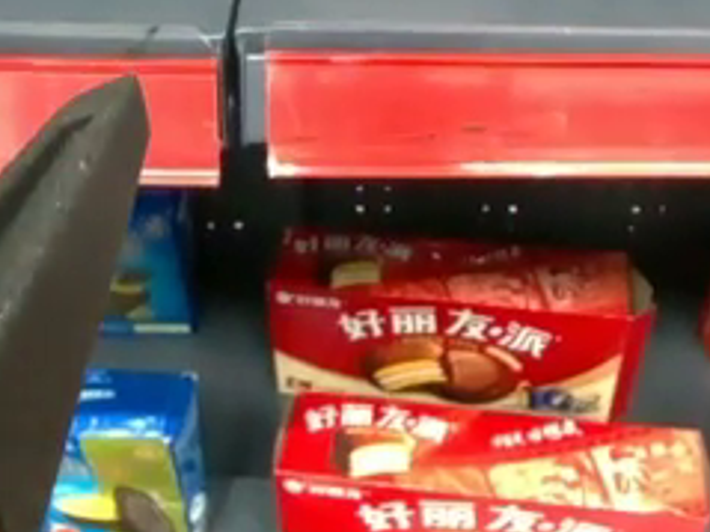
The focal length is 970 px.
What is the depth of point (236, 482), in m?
0.610
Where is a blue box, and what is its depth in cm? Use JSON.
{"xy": [126, 497], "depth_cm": 52.7}
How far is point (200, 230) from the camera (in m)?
0.732
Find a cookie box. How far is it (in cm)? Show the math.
Position in the image: (444, 500)
Endpoints: (277, 484), (706, 528)
Size in pixels = √((706 − 277)² + (528 − 484)²) = 431 px
Real size ≈ 22.5 cm
Distance = focal length × real size ÷ size in pixels = 970 × 22.5 ÷ 431 = 50.6 cm
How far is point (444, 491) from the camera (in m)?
0.502
